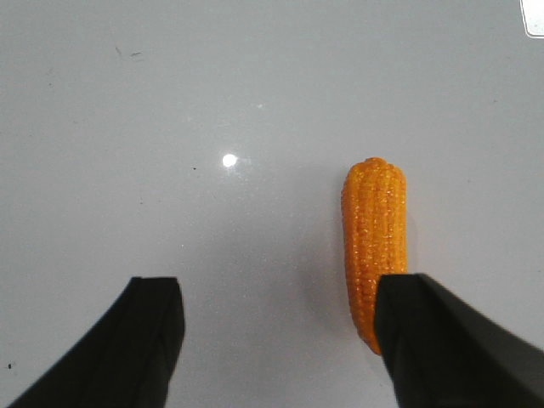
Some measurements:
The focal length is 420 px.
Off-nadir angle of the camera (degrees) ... 25
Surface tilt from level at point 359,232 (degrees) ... 24
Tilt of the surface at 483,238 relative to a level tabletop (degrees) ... 0
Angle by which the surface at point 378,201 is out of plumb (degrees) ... 89
